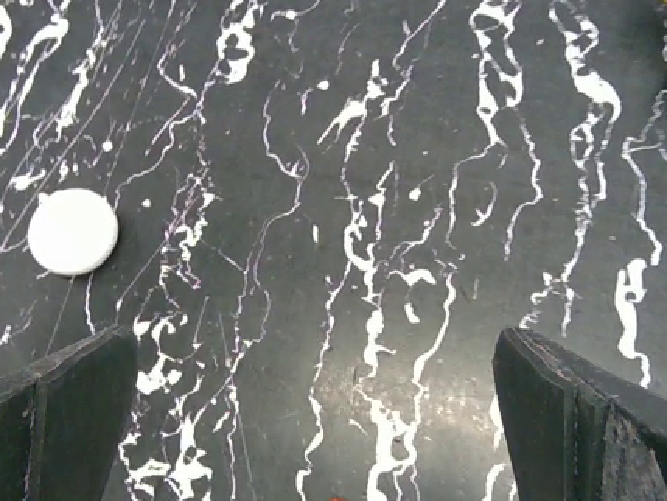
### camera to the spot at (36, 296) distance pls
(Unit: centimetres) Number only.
35

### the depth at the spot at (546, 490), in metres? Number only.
0.11

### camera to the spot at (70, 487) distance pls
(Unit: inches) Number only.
4

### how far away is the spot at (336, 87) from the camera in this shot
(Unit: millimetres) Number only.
370

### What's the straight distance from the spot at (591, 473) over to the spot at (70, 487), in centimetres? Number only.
9

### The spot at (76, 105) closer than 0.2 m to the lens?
no

